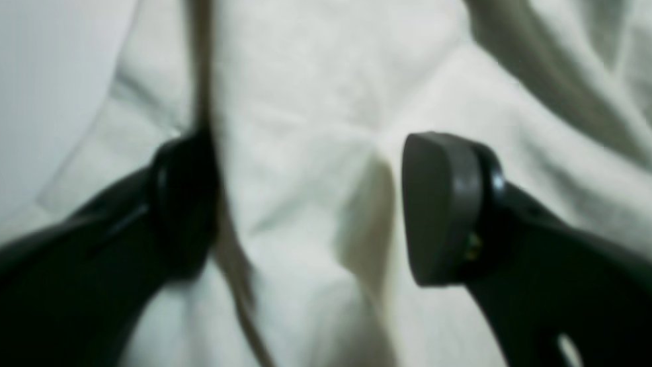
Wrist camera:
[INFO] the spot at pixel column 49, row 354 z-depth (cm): 6.0
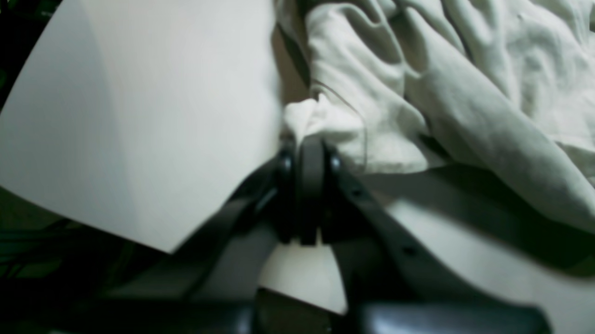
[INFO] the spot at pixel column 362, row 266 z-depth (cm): 7.4
